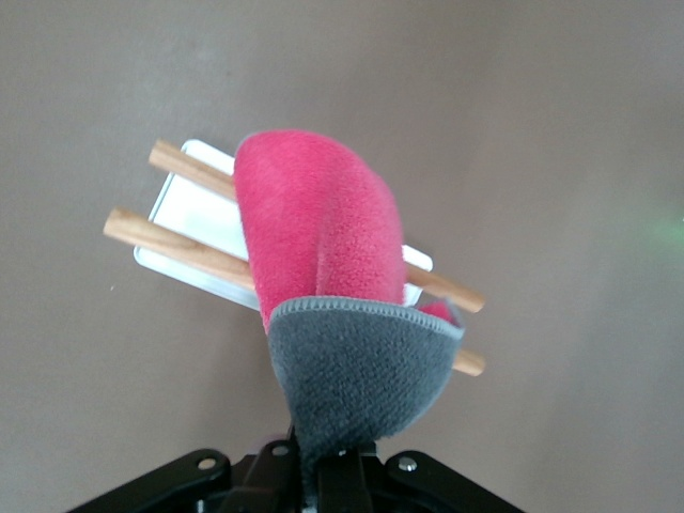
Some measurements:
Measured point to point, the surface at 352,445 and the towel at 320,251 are 7.2 cm apart.
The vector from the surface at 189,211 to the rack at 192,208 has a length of 0.3 cm.
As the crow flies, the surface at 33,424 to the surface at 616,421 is 59.7 cm.
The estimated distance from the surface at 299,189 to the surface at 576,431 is 47.3 cm.
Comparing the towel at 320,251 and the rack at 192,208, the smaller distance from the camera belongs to the towel.
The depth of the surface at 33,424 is 31.2 cm.
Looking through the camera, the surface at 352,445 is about 11.8 cm away.
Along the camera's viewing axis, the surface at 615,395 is 49.0 cm out.
